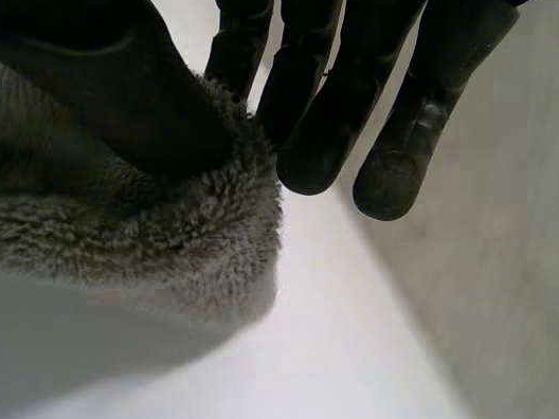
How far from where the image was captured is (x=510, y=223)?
55.2 cm

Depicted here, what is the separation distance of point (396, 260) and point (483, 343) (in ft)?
0.503

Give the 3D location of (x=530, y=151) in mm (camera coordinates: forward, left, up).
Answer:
(541, -314, 72)

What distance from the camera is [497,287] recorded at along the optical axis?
559mm

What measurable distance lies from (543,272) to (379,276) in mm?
199

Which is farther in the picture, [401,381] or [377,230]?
[377,230]

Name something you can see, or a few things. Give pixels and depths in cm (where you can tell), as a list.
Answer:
- grey wall [521, 286]: 54.7 cm
- white table [320, 392]
- grey towel [130, 233]

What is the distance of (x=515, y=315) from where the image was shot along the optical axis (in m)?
0.550

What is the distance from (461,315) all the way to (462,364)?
0.067 metres

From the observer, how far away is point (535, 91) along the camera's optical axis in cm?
53.8

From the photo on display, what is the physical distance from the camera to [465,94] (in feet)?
1.883

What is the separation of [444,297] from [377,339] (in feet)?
0.512

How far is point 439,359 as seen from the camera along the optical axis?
1.936ft

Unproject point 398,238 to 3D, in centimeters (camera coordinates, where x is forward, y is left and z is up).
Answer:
(61.4, -17.1, -4.2)

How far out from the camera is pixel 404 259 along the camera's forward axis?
61.0 centimetres

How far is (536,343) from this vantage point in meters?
0.540
